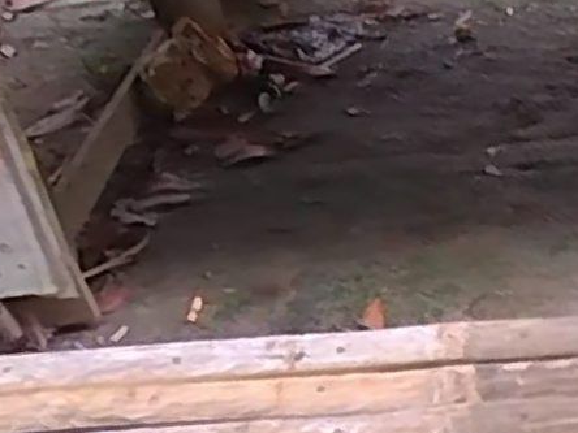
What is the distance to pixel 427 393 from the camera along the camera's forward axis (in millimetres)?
514

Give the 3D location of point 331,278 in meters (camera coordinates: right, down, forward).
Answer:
(0.061, 0.085, 1.277)

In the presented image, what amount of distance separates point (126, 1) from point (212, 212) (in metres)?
1.115

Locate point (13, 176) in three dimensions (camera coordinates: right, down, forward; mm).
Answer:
(-324, -52, 1173)

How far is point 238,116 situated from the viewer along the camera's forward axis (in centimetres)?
173.5

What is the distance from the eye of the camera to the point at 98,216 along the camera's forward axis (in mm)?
1525

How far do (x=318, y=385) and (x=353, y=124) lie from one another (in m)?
1.121

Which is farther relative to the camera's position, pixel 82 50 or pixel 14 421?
pixel 82 50

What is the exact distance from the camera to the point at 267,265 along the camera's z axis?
1330 millimetres

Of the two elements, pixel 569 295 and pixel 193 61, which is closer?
pixel 569 295

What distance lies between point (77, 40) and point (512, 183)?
1.206 m

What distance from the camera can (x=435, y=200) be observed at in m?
1.373

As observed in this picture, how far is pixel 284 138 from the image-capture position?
1.596 meters

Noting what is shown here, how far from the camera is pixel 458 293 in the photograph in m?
1.233

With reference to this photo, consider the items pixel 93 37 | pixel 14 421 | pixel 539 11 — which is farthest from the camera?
pixel 93 37

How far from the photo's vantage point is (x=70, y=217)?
150.1 centimetres

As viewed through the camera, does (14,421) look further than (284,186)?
No

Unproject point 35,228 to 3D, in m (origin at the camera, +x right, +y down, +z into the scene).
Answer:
(-0.306, 0.011, 1.206)

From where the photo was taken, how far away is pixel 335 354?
554 millimetres

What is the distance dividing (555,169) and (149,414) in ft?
3.426

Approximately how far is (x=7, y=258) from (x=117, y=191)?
0.419 meters

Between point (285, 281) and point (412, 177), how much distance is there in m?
0.277

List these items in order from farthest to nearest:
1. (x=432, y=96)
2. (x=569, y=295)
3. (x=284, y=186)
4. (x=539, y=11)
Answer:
(x=539, y=11)
(x=432, y=96)
(x=284, y=186)
(x=569, y=295)
